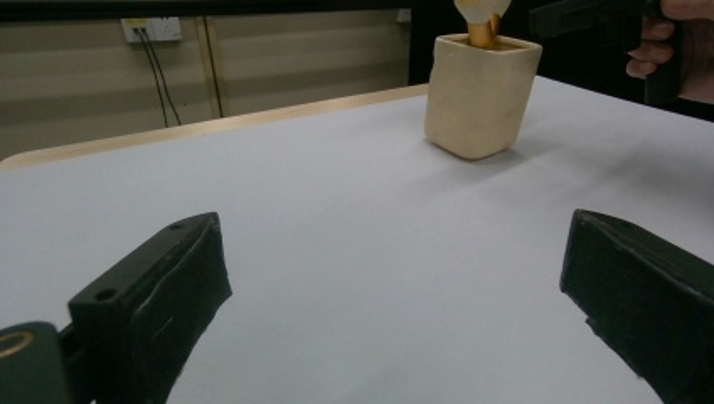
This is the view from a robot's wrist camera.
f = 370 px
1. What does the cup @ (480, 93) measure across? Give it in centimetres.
9.7 cm
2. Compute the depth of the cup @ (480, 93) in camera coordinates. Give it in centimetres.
33.2 cm
